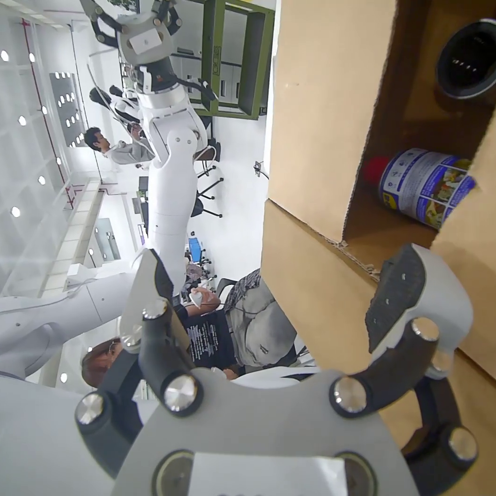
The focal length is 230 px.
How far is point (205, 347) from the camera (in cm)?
104.1
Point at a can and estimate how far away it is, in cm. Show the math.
Pixel: (420, 186)
Opposite edges: (403, 213), (430, 151)
Size in pixels = √((430 − 403)² + (213 − 151)²) = 68 px
Physical size ≈ 6.1 cm
Distance from the camera = focal length × physical size / size in pixels = 230 × 6.1 / 68 = 20.6 cm
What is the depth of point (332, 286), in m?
0.182
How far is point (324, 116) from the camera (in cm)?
16.2
